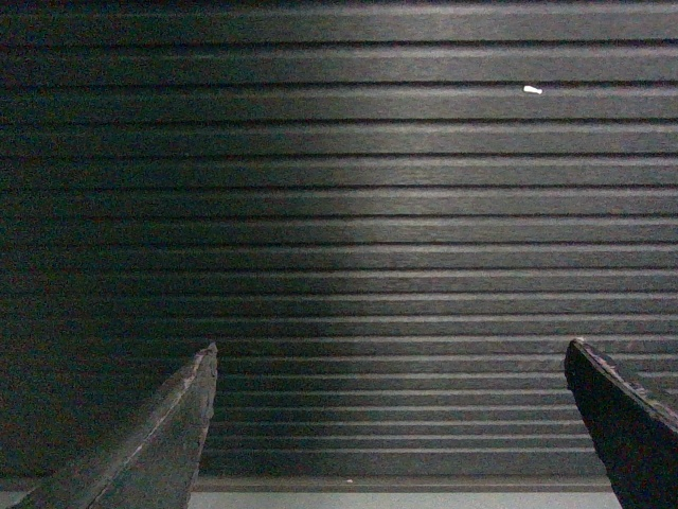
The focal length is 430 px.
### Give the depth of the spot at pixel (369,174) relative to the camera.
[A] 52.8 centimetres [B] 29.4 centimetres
[B]

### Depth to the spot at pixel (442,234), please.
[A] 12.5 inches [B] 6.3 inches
[A]

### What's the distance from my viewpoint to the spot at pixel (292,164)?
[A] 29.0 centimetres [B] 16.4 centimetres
[A]

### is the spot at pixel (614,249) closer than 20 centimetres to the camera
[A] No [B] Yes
[A]

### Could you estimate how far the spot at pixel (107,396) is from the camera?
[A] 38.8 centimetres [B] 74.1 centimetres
[A]

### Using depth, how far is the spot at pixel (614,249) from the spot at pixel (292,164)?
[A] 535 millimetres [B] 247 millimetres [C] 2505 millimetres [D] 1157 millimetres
[B]

